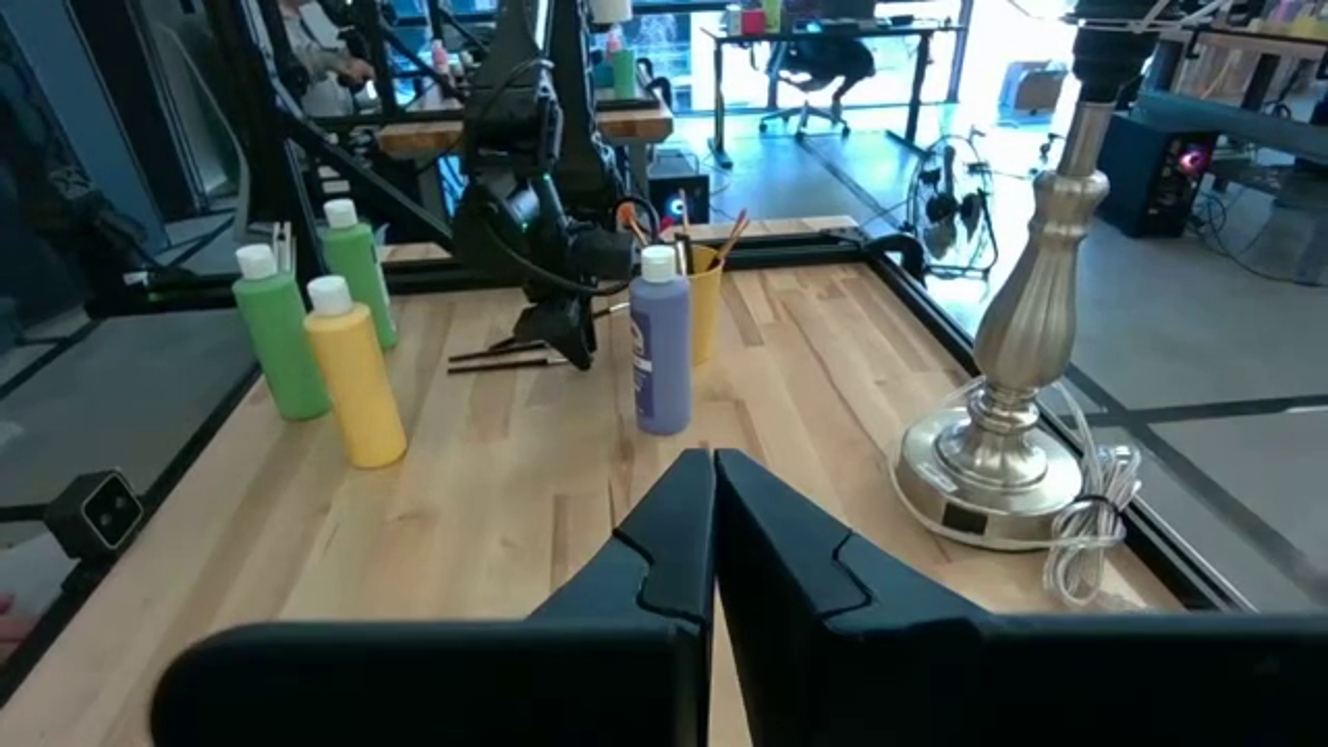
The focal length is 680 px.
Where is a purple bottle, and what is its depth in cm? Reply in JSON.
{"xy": [660, 303], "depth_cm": 52.6}
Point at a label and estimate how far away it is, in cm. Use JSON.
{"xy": [644, 370], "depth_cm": 56.8}
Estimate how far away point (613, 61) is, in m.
1.842
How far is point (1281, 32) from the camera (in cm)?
260.1
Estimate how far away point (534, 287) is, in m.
0.628
